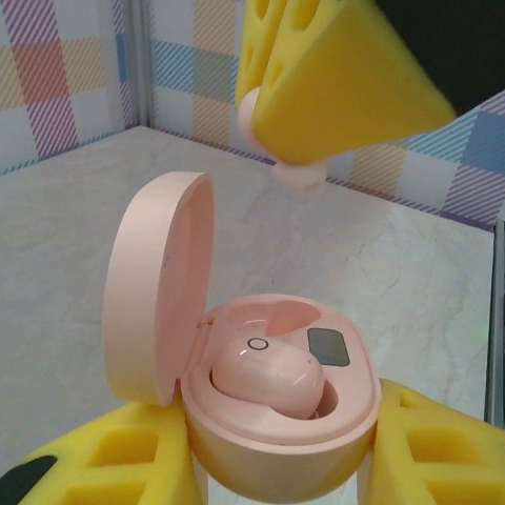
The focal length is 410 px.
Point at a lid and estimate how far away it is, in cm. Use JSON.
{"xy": [162, 251], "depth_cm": 5.8}
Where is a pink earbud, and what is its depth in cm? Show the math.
Pixel: (260, 370)
Opposite edges: (217, 355), (322, 391)
Size in pixels = √((322 − 217)² + (391 − 355)²) = 111 px
True size ≈ 2.0 cm
Depth = focal length × true size ÷ size in pixels = 410 × 2.0 ÷ 111 = 7.4 cm
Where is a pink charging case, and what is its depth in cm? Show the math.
Pixel: (269, 457)
Opposite edges: (116, 238), (350, 476)
Size in pixels = √((350 − 116)² + (476 − 238)²) = 334 px
True size ≈ 5.5 cm
Depth = focal length × true size ÷ size in pixels = 410 × 5.5 ÷ 334 = 6.8 cm
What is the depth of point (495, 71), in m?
0.075
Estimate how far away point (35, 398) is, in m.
0.330
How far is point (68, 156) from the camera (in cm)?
70.2
